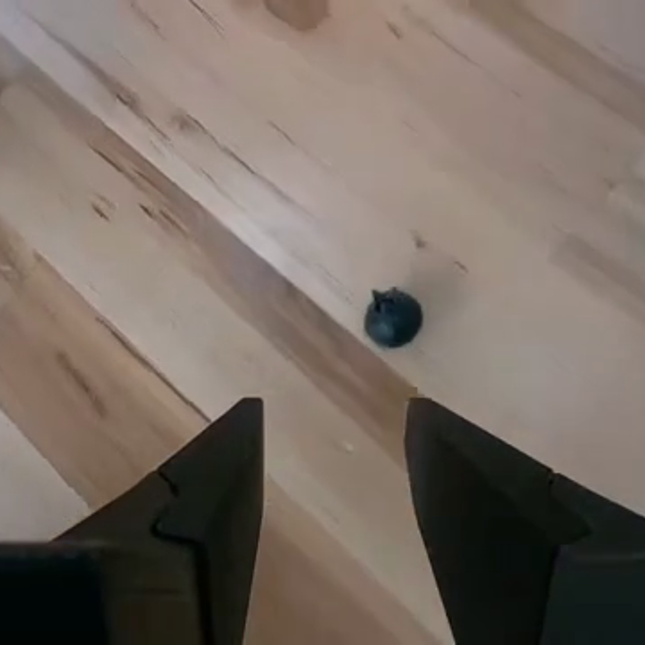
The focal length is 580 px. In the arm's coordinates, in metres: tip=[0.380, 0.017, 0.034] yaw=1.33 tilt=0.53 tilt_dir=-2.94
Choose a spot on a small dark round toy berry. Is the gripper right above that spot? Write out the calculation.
Small dark round toy berry: at (393, 319)
Where the gripper would land: (373, 420)
Gap right in the picture ≈ 0.006 m
Gap up in the picture ≈ 0.025 m
Picture right, in the arm's axes = (cos(yaw), sin(yaw)) = (cos(1.33), sin(1.33)) = (0.238, 0.971)
Picture up, in the arm's axes = (-sin(yaw), cos(yaw)) = (-0.971, 0.238)
Move = gap right × picture right + gap up × picture up = 0.006 × (0.238, 0.971) + 0.025 × (-0.971, 0.238) = (-0.023, 0.012) m
New position = tip + move = (0.380, 0.017) + (-0.023, 0.012) = (0.357, 0.029) m
Length of the move = √((-0.023)² + 0.012²) = 0.026 m
Lined up (within 0.02 m)? 0.026 ≥ 0.02, so no
